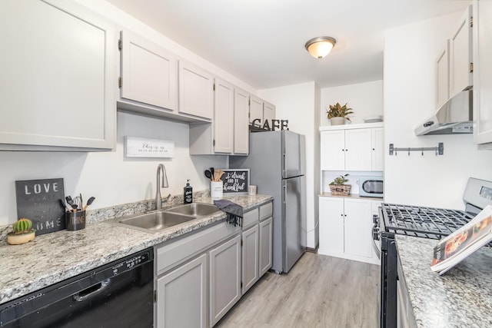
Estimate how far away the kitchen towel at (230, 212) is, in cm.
197.6
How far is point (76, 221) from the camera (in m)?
1.418
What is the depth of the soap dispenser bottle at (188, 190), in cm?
230.7
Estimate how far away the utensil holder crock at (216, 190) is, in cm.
261.7
